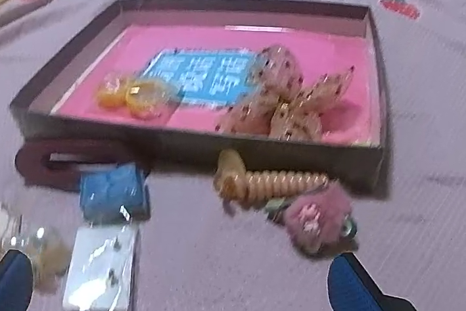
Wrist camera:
- Reading the photo right to left like a line of Arabic text, do you come to the pink clip near 315,224 after or before the photo's centre?
(A) before (B) after
- A
- If the image were flipped top-to-bottom, would the dotted scrunchie lie to the left or right of the blue cube near 115,194?
(A) left (B) right
- B
- If pixels are streamed from the bottom row upward, does the blue cube near 115,194 arrive before the dotted scrunchie?
(A) yes (B) no
- A
- Measuring how far the pink clip near 315,224 is from the maroon hair clip near 66,162, with the tape's end hooked on the pink clip near 315,224, which way does the tape run across the photo: right or left?
(A) right (B) left
- B
- Would the claim 'the dotted scrunchie sits to the left of the maroon hair clip near 66,162 from the camera's view' be accurate?
(A) yes (B) no
- B
